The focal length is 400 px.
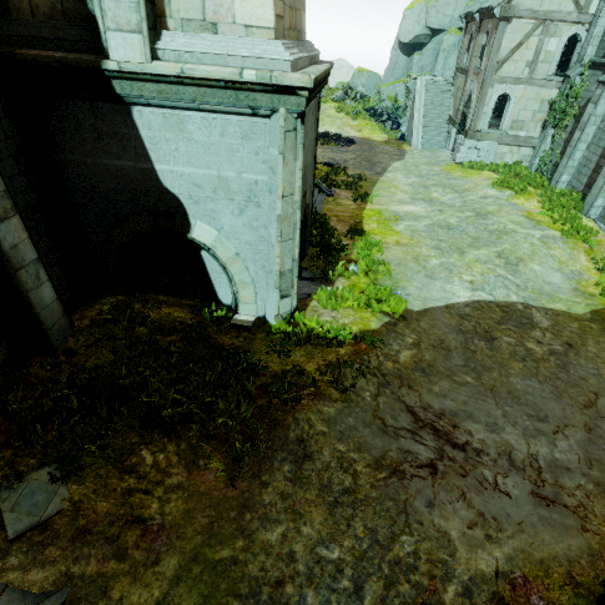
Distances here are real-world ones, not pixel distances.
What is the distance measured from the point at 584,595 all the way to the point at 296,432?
4.59 metres

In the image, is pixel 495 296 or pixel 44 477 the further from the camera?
pixel 495 296

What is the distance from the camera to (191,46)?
6.66 meters

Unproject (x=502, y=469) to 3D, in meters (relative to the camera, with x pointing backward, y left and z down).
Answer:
(-6.60, -3.45, 2.90)

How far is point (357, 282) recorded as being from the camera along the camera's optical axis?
11.5m

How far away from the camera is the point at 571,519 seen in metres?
5.88

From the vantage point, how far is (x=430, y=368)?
8.66 meters

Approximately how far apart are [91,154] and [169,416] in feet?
16.9

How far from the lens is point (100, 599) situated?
15.8 feet

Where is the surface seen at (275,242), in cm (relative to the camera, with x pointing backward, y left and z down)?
(-811, 54, -116)

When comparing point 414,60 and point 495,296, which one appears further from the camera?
point 414,60

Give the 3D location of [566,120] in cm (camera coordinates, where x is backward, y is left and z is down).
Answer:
(-2141, -1397, -950)

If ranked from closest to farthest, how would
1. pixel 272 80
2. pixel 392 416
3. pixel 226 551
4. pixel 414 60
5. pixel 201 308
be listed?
pixel 226 551, pixel 272 80, pixel 392 416, pixel 201 308, pixel 414 60

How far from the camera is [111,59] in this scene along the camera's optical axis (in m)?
6.68

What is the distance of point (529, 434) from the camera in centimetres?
728

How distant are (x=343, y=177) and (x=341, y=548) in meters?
18.4

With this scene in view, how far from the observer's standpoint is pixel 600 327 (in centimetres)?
1054

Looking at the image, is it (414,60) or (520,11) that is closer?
(520,11)

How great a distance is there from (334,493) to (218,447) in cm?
203

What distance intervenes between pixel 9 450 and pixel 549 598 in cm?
801

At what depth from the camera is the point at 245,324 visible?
8758mm

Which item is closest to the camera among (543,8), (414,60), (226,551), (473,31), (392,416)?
(226,551)

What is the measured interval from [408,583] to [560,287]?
35.3 feet
